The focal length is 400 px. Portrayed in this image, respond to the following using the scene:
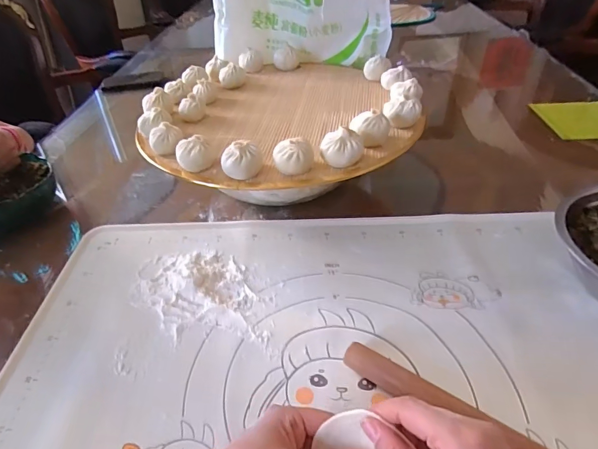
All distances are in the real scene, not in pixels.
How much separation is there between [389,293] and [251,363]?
17.7 centimetres

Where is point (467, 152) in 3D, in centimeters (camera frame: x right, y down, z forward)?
(27.8, -12.0, 69.8)

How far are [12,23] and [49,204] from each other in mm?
1055

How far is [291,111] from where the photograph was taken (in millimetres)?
571

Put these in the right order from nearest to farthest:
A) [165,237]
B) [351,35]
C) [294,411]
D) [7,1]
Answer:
[294,411] → [165,237] → [351,35] → [7,1]

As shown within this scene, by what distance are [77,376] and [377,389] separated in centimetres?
30.1

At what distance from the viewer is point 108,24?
1754 millimetres

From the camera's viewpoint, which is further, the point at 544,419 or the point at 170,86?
the point at 170,86

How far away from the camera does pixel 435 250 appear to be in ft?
1.70

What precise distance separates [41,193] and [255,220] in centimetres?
31.9

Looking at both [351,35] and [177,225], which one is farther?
[351,35]

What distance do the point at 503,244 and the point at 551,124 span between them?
376mm

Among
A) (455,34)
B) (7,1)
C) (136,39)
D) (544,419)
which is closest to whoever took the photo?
(544,419)

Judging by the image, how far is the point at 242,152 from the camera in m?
0.43

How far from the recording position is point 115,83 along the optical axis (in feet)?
3.23

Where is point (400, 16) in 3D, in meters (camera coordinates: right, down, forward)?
(0.320, -0.666, 1.321)

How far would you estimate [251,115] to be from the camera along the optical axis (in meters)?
0.56

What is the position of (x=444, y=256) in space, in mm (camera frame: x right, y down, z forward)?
(176, 39, 511)

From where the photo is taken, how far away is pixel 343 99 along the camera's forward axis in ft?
1.95

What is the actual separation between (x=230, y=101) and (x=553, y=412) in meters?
0.53

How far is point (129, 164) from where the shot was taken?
714 mm

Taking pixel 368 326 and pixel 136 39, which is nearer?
pixel 368 326

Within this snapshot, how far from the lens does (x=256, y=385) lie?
386mm
